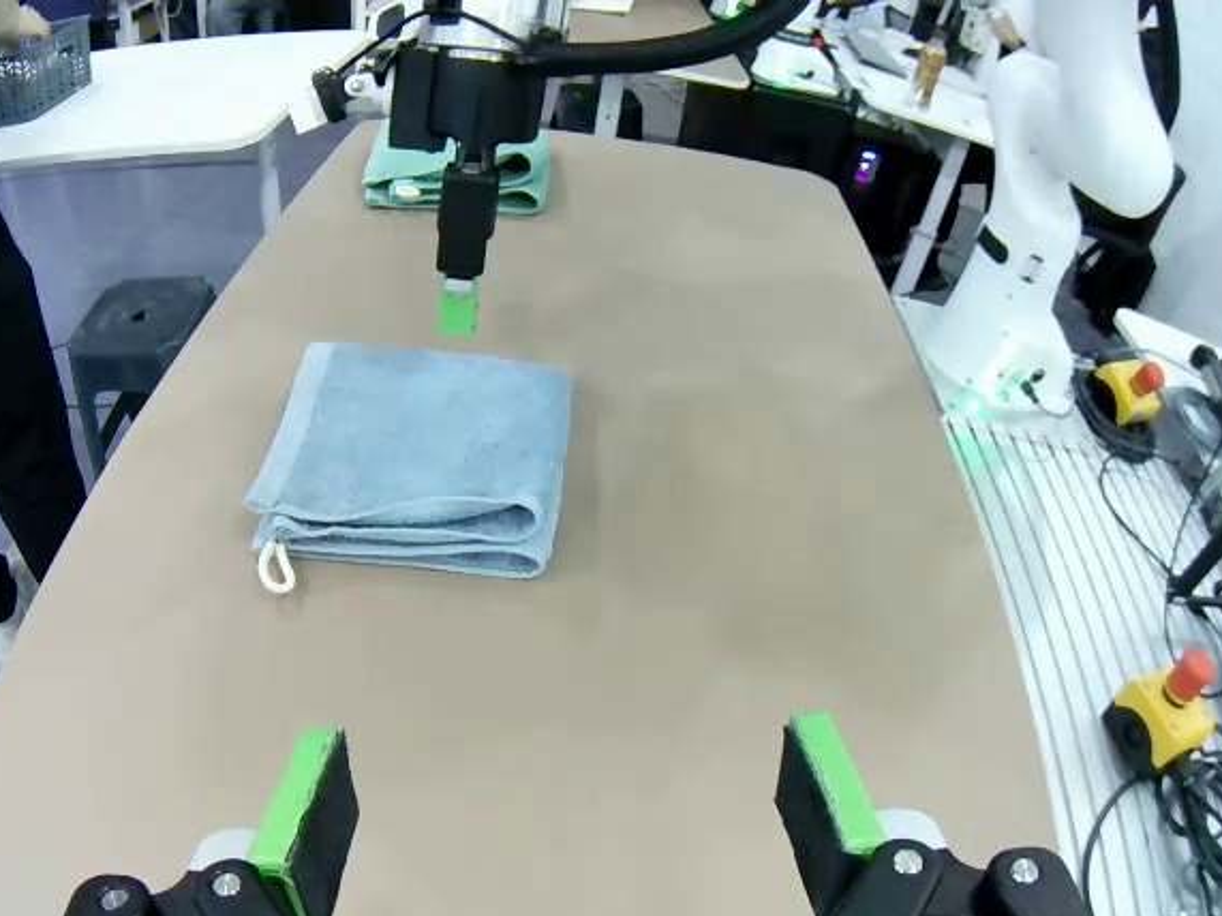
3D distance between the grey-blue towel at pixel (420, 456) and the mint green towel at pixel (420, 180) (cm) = 37.2
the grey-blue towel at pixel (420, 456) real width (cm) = 18.8
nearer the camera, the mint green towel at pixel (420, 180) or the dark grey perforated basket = mint green towel
